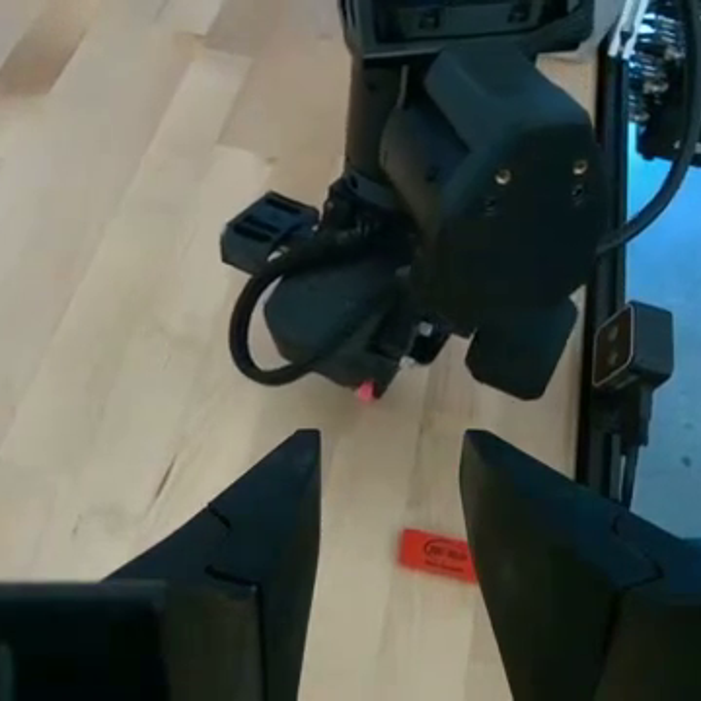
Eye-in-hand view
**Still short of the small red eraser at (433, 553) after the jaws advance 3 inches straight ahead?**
yes

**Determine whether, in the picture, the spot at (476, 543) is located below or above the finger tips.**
below

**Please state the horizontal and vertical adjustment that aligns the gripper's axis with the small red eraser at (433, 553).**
right: 0.044 metres / down: 0.166 metres

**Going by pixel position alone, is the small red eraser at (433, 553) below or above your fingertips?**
below

